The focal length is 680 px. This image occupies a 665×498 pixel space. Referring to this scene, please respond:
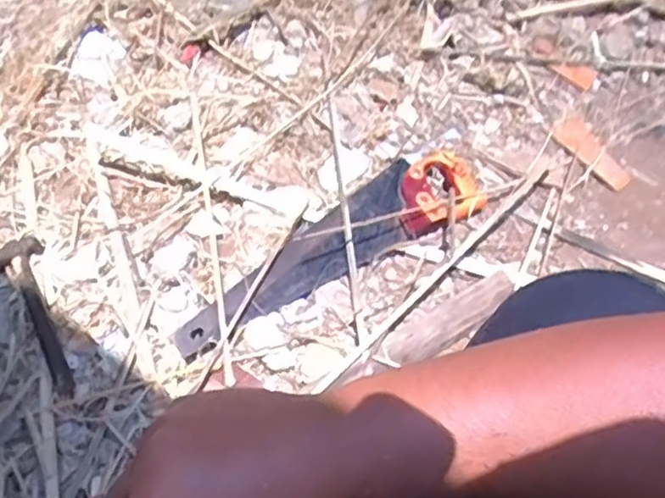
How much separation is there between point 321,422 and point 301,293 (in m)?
0.58

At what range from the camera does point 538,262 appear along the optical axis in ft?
3.21

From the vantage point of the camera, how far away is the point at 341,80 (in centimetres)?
116.7

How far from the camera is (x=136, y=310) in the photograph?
0.87 m

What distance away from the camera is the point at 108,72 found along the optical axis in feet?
3.76

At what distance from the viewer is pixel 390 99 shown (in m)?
1.13

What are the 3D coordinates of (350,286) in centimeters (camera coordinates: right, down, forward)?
(2.4, 5.0, 89.5)

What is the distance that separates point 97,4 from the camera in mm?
1239

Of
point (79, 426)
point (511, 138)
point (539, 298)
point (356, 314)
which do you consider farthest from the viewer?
point (511, 138)

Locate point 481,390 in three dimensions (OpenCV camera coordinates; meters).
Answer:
(0.066, 0.063, 0.303)

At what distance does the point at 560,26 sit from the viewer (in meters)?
1.32

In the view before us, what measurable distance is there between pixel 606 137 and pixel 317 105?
51.8cm

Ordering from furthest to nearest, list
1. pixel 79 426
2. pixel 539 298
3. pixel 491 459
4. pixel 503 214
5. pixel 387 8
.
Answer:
pixel 387 8
pixel 503 214
pixel 79 426
pixel 539 298
pixel 491 459

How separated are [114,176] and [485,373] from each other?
31.75 inches

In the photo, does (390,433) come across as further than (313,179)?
No

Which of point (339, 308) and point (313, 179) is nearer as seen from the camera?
point (339, 308)

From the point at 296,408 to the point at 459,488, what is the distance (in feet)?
0.26

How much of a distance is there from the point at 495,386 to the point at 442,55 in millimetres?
986

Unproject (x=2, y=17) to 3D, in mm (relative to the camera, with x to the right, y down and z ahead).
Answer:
(-595, -418, 1224)

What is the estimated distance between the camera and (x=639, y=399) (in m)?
0.29

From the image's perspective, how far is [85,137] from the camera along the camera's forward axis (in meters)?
1.04

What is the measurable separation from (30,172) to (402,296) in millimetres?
579
